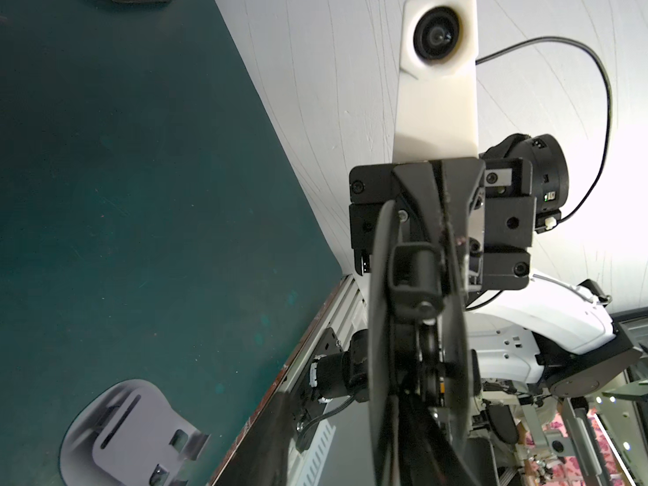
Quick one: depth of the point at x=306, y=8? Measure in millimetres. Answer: Roughly 616 millimetres.
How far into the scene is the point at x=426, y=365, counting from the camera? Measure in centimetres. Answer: Roughly 8.4 centimetres.
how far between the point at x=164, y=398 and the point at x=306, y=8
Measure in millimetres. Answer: Roughly 684 millimetres.
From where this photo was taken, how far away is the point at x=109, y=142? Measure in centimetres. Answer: Roughly 33.7 centimetres.
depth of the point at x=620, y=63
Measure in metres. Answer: Roughly 0.467 metres.
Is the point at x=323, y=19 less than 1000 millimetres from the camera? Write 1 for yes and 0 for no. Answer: 1
